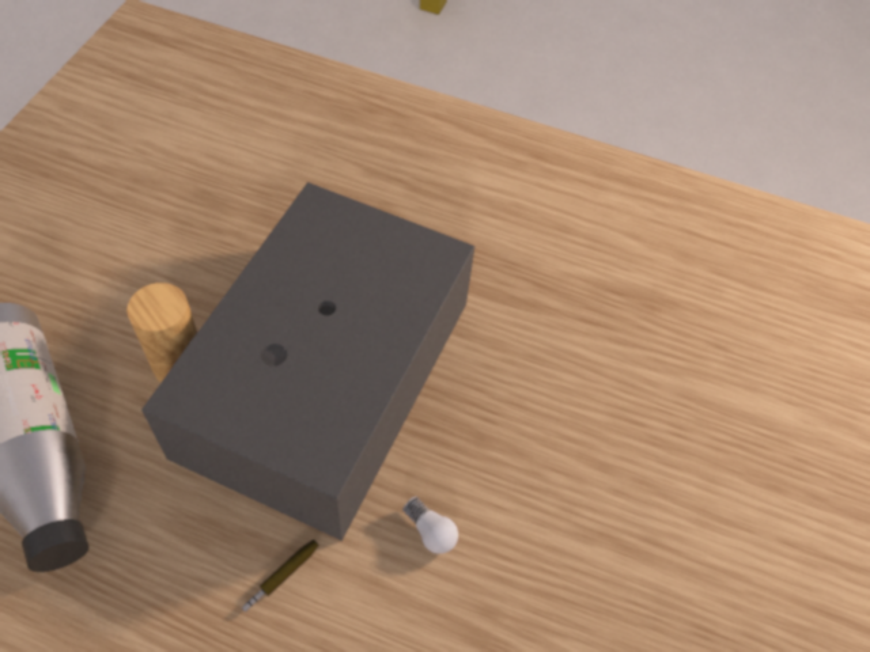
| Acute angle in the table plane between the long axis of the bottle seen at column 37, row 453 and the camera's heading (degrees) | 32° |
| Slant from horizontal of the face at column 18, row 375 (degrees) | 24° |
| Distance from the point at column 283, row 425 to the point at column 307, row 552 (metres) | 0.075 m |
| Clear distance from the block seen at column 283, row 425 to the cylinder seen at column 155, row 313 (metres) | 0.012 m |
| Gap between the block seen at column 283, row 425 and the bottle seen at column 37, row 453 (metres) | 0.040 m |
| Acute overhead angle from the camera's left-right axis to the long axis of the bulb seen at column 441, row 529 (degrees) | 46° |
